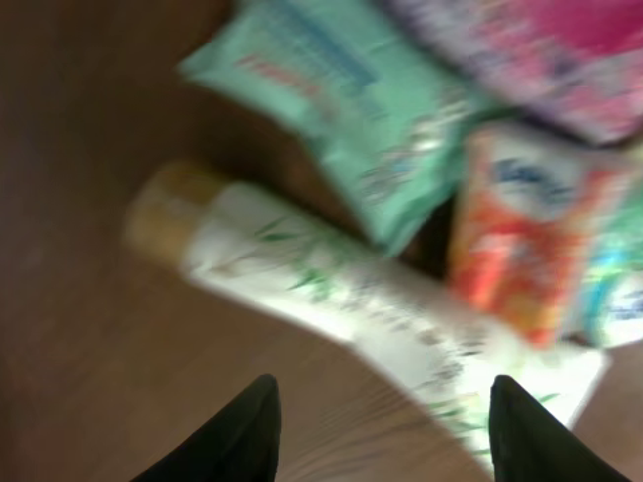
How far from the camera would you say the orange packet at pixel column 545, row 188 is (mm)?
143 millimeters
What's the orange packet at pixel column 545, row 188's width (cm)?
5.0 centimeters
